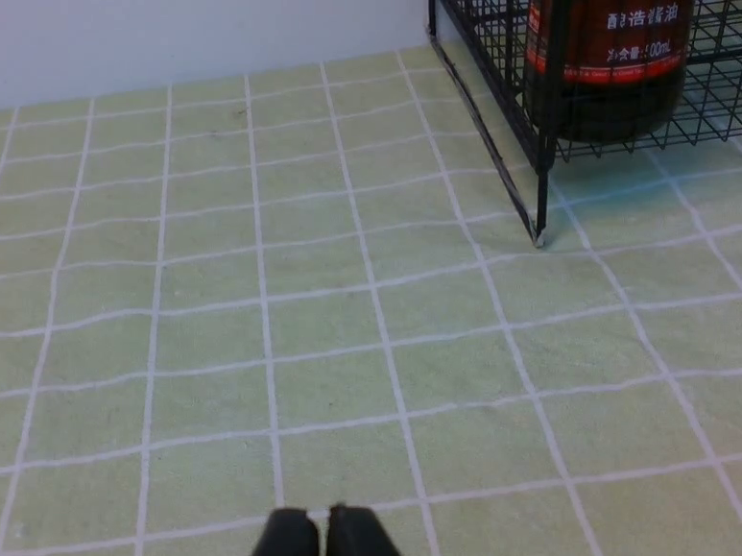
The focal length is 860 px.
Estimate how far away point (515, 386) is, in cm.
32.8
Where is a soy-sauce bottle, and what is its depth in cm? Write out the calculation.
Location: (629, 34)
Opposite edges: (524, 71), (684, 71)
Span in pixels = 684 - 524 = 160 px
Real span: about 6.2 cm
Depth = focal length * real span / span in pixels = 860 * 6.2 / 160 = 33.3 cm
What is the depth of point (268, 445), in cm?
31.9
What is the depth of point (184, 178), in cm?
47.0
